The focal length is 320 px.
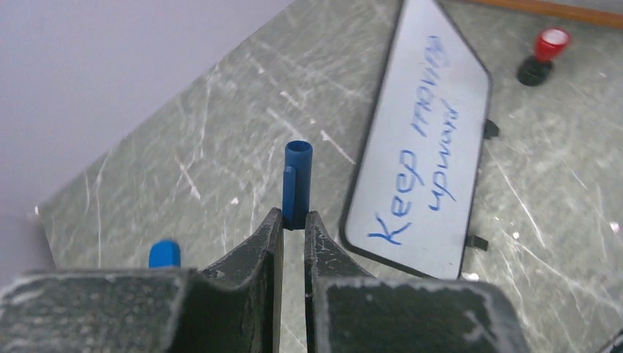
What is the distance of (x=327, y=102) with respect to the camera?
21.02 inches

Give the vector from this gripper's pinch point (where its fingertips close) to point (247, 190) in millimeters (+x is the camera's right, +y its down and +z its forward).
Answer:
(-96, 2, 363)

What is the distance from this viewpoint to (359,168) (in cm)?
27.3

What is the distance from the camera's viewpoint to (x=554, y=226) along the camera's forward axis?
1.282 ft

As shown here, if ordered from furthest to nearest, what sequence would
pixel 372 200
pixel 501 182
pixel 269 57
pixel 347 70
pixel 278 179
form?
pixel 269 57
pixel 347 70
pixel 278 179
pixel 501 182
pixel 372 200

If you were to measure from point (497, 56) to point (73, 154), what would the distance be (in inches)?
29.72

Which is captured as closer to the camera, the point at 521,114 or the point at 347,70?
the point at 521,114

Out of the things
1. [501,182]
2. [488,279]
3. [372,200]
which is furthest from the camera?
[501,182]

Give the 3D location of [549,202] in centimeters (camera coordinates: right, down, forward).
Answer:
(30.5, 3.1, 40.1)

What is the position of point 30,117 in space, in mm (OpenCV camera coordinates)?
(-447, -98, 500)

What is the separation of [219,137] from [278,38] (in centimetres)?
22.7

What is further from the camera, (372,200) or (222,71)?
(222,71)

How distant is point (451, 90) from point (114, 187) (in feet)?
1.904

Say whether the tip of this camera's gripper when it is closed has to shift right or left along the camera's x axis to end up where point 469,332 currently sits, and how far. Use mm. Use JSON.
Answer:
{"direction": "right", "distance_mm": 22}

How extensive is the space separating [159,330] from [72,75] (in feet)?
2.007

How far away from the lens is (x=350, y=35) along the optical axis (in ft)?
1.875

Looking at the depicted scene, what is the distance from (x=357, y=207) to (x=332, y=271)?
7.49 inches

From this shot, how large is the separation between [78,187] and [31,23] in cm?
29.6

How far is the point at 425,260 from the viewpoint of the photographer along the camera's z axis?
13.04 inches

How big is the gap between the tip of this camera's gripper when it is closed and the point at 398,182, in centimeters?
18.1

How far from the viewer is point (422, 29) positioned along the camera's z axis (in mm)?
338

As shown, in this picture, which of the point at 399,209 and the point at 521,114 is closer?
the point at 399,209

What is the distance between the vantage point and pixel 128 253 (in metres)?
0.526

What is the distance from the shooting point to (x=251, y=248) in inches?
3.87

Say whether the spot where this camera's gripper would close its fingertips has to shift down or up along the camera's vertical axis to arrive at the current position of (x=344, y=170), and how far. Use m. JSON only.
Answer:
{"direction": "up", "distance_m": 0.030}

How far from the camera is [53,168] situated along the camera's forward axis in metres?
0.583

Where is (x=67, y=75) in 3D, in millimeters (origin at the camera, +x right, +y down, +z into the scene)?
(-380, -161, 491)
